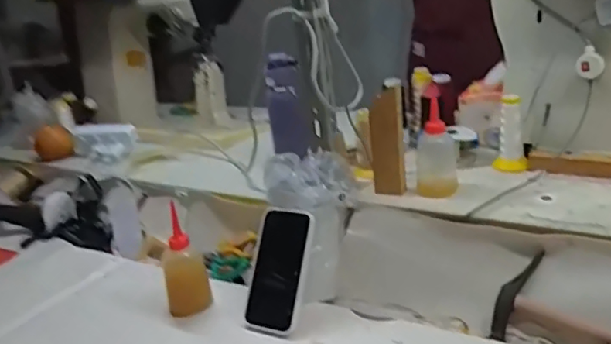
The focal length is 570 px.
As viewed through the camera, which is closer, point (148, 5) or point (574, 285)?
point (574, 285)

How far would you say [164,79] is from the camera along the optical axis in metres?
2.696

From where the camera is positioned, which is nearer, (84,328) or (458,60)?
(84,328)

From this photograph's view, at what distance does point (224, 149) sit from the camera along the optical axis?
1.304 metres

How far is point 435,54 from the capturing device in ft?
6.108

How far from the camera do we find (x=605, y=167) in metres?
0.918

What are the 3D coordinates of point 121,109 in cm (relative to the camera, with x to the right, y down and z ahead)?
(-51.9, -17.6, 161.3)

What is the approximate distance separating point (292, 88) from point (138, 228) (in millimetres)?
395

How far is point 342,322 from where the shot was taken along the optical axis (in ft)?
2.593

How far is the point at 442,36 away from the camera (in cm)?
182.9

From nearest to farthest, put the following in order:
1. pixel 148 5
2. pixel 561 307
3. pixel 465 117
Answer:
pixel 561 307 < pixel 465 117 < pixel 148 5

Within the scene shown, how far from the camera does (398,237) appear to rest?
86.6 cm

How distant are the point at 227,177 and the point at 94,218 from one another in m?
0.320

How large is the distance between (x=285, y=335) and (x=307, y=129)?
42.3 centimetres

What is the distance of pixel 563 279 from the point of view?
74.3 cm

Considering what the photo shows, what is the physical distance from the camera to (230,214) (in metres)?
1.085

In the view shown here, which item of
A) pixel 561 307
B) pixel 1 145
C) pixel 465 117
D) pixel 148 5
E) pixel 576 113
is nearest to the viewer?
pixel 561 307

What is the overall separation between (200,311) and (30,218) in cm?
59.8

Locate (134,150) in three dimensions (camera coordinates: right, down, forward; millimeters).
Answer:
(-391, -49, 1308)

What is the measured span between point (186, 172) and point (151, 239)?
0.210 metres

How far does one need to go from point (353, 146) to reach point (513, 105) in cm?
28.1

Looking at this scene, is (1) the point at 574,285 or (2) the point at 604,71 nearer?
(1) the point at 574,285

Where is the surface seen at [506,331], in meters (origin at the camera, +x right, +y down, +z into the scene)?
(0.260, 0.207, 0.740)
